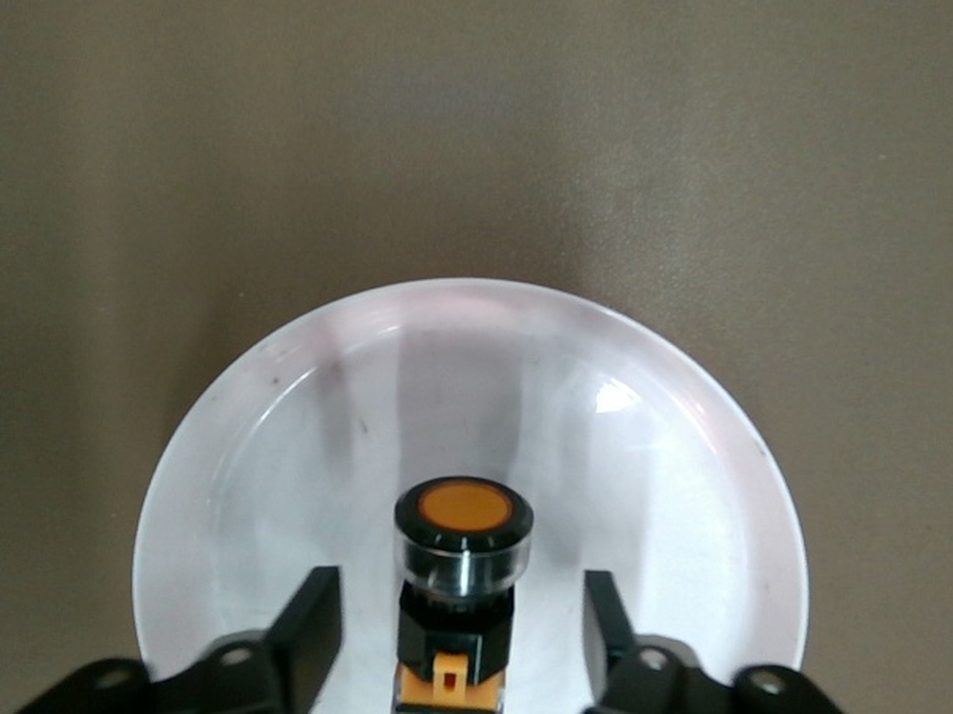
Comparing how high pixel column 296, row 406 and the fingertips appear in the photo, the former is higher.
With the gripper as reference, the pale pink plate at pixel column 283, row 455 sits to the left.
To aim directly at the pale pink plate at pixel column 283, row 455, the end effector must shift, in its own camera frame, up.
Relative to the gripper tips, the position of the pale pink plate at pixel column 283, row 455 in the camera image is higher.
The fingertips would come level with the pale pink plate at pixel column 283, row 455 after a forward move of 0.014 meters.
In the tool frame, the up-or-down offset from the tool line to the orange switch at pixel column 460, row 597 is 0.012 meters up.
